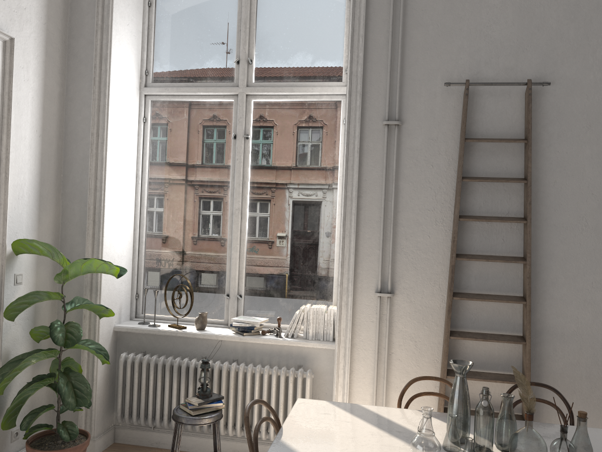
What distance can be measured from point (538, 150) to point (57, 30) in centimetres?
351

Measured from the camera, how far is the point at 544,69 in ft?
11.1

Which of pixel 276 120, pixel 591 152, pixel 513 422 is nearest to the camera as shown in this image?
pixel 513 422

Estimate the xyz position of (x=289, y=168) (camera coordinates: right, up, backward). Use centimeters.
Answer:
(-9, 50, -420)

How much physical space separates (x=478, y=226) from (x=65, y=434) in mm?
2993

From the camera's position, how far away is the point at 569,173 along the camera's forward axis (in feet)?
11.0

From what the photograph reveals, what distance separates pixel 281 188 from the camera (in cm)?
421

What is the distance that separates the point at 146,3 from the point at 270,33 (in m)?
1.10

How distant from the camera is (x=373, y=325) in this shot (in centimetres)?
357

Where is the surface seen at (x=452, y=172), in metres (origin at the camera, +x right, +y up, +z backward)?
(1.01, 0.39, -3.49)

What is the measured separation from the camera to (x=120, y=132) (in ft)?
13.5

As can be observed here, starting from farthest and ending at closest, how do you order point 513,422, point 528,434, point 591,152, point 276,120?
point 276,120 → point 591,152 → point 513,422 → point 528,434

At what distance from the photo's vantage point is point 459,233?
11.4 feet

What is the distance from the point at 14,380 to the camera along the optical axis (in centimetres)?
358

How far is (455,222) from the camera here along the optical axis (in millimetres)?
3380

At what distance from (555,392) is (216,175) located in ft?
9.46

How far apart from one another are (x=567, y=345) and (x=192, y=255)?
2.84 meters

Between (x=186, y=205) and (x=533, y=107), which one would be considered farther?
(x=186, y=205)

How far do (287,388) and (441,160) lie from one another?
2018 mm

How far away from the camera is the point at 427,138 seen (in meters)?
3.51

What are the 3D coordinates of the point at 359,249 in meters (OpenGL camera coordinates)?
(0.40, -0.13, -3.59)

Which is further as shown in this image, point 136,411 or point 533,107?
point 136,411
